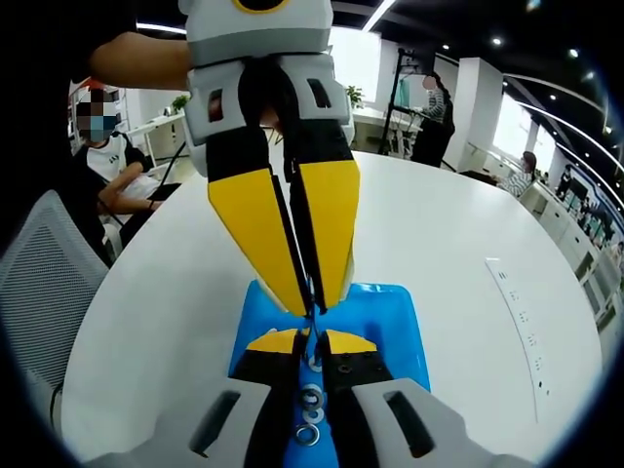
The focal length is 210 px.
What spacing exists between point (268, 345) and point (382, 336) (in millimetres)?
116

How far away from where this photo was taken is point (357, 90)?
2.410 metres

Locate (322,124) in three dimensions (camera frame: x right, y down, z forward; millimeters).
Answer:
(4, -45, 72)

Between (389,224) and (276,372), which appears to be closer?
(276,372)

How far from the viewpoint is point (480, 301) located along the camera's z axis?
194mm

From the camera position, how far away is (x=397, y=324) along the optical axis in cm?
14.4

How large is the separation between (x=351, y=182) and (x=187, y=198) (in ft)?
1.182

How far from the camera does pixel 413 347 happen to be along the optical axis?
0.114 m

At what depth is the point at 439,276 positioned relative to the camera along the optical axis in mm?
228

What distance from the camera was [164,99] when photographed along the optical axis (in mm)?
2472

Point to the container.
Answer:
[390, 323]

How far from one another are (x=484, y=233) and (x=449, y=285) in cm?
21.4

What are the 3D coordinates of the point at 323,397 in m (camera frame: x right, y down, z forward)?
(0.008, 0.120, 0.122)

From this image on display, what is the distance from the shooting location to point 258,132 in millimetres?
67

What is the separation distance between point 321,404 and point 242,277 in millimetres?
148

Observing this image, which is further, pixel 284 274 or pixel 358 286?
pixel 358 286

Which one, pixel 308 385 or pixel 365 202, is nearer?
pixel 308 385

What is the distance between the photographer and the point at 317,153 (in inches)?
2.64
